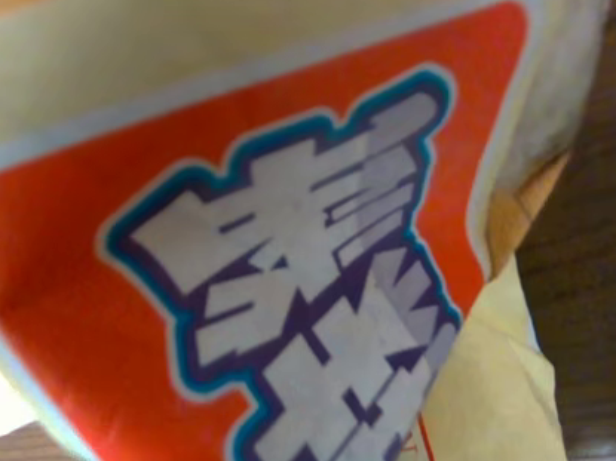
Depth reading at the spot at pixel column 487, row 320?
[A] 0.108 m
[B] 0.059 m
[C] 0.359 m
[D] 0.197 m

[A] 0.108 m

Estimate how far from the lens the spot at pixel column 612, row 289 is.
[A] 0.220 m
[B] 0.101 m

[B] 0.101 m

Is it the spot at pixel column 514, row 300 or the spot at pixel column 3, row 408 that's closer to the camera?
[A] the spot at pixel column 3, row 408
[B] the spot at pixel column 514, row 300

[B] the spot at pixel column 514, row 300

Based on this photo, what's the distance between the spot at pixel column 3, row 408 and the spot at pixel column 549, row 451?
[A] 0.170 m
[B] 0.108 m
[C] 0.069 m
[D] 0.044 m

[A] 0.170 m

